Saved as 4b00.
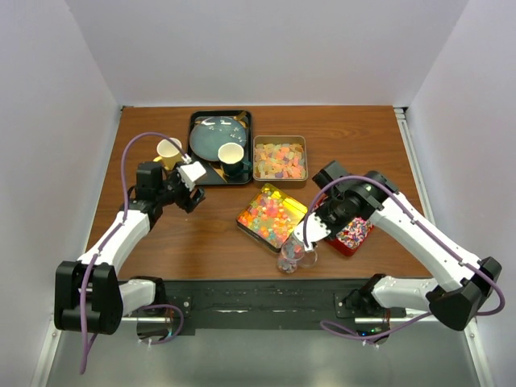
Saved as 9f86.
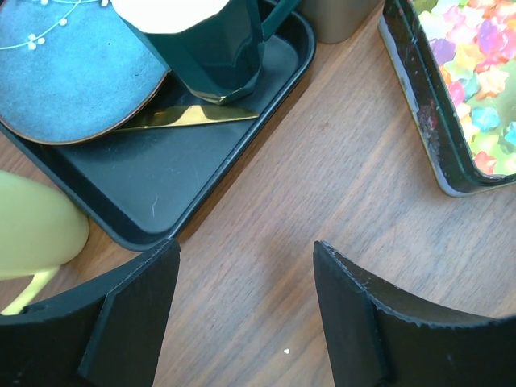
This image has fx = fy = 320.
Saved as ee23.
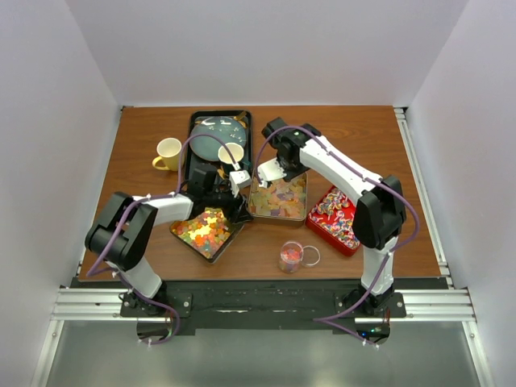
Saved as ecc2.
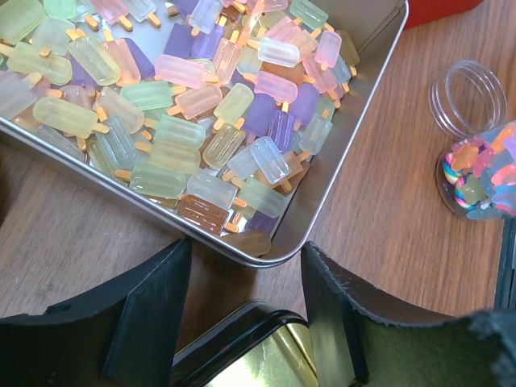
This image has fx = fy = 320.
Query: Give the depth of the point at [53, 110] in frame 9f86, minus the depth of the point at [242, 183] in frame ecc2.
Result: 11.4 centimetres.
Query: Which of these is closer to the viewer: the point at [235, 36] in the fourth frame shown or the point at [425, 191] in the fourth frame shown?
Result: The point at [235, 36] in the fourth frame shown.
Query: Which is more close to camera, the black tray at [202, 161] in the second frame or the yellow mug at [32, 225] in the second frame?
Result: The yellow mug.
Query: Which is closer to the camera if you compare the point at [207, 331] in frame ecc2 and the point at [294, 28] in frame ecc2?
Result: The point at [207, 331] in frame ecc2.
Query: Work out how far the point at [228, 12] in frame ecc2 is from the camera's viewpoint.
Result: 19.9 centimetres.
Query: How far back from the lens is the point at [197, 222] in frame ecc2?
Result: 16.8 centimetres.
